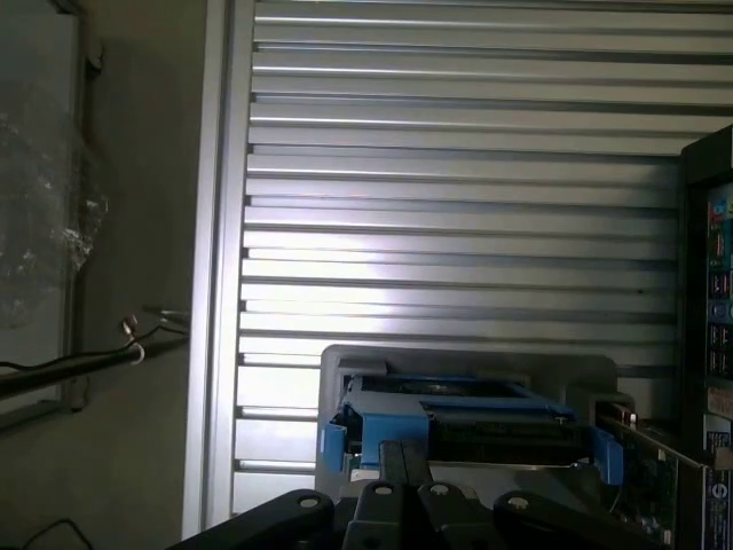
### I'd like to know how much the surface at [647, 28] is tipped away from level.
0°

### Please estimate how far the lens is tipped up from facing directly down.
4°

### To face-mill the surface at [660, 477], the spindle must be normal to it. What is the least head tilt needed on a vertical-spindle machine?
70°

